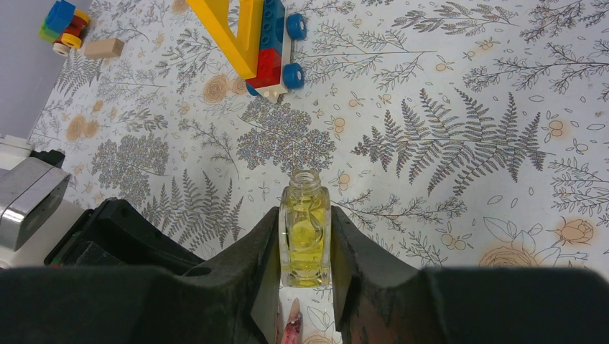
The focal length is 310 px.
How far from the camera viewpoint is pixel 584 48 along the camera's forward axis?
250 mm

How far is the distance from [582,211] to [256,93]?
31.3cm

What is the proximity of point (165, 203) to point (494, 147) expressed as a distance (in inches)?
14.25

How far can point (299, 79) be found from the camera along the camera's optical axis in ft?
1.084

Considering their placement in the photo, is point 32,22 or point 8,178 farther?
point 32,22

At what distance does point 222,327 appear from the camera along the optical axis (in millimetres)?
54

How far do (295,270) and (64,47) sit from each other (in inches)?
27.11

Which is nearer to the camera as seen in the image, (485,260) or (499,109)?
(485,260)

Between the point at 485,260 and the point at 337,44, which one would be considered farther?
the point at 337,44

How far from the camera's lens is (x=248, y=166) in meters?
0.350

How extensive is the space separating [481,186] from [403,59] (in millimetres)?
144

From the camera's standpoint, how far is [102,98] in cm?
48.9

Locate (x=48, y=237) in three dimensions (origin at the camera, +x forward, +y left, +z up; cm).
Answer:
(20.4, 17.2, -4.1)

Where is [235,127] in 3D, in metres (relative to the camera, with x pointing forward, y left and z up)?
(0.370, 0.085, 0.058)

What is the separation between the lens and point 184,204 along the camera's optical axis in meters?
0.374

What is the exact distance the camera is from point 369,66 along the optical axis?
1.052ft

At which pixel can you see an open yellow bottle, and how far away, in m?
(304, 188), 0.130 m

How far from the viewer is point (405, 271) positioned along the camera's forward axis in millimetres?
73
